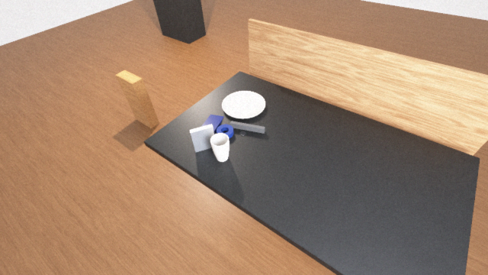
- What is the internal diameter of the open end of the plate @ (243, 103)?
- 18.6 cm
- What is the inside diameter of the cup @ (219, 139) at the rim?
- 5.7 cm
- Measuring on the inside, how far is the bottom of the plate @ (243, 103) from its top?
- 1.2 cm
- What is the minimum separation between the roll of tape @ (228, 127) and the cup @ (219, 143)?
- 6.5 cm
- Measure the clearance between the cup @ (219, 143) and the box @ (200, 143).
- 2.9 cm
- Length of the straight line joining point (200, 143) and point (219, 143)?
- 7.3 cm
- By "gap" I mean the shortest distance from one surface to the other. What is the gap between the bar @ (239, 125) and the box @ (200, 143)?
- 10.5 cm
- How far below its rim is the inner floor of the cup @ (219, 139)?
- 9.0 cm
